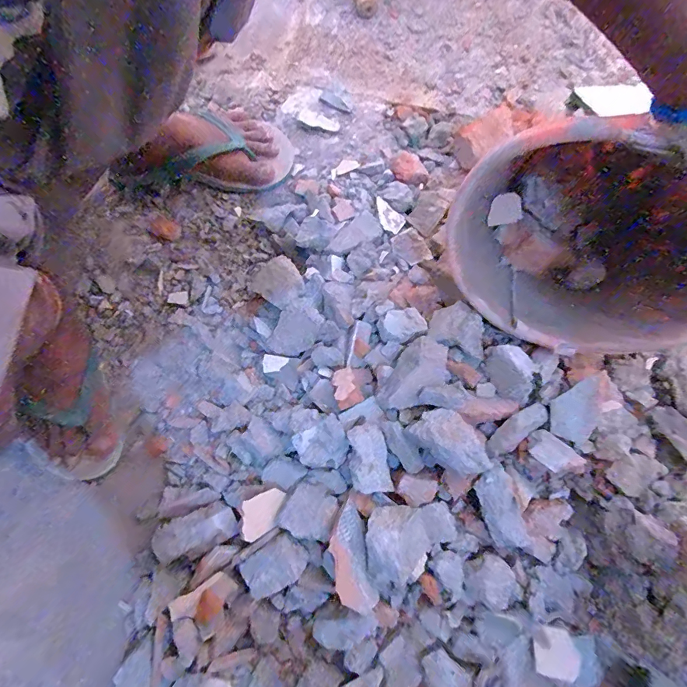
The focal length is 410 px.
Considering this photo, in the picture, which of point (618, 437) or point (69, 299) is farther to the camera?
point (69, 299)

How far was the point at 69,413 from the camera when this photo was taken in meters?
0.486

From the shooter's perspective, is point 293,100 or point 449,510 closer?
point 449,510

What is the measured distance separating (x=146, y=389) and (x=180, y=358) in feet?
0.185

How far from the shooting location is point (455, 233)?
534mm

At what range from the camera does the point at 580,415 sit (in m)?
0.417

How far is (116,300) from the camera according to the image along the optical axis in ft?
1.765

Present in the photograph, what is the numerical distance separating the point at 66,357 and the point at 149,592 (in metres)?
0.294

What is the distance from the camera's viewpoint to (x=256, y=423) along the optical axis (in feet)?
1.608

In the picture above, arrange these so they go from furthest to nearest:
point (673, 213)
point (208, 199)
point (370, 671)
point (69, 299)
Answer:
1. point (208, 199)
2. point (69, 299)
3. point (370, 671)
4. point (673, 213)

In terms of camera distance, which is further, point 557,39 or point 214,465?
point 557,39

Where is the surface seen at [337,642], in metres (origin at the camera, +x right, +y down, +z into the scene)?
(-0.006, 0.310, 0.423)

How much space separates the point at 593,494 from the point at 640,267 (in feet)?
0.787

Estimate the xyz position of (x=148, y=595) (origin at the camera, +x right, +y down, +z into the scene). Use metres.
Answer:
(-0.213, 0.275, 0.444)

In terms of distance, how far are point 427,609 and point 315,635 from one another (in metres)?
0.123

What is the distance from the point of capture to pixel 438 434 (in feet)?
1.332

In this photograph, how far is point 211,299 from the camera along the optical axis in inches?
21.37

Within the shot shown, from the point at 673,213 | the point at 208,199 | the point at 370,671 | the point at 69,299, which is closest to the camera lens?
the point at 673,213

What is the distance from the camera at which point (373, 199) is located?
1.877 ft

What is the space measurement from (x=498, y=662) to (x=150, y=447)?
45.3 cm

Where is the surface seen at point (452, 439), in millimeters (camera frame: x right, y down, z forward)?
(109, 96, 407)

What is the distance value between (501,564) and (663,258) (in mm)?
342

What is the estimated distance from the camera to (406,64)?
631 millimetres
